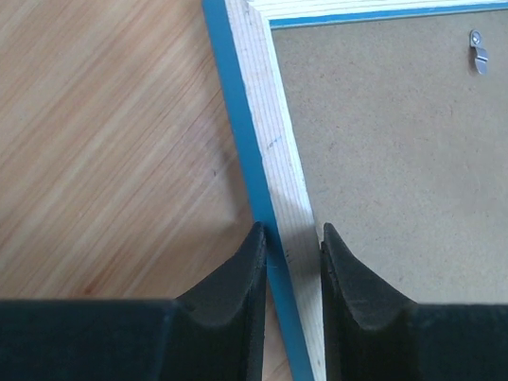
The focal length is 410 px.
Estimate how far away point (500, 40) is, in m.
0.199
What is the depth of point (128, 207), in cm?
13.2
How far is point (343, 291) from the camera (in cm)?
8.6
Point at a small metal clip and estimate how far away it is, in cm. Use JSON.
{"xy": [480, 53], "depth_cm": 19.0}
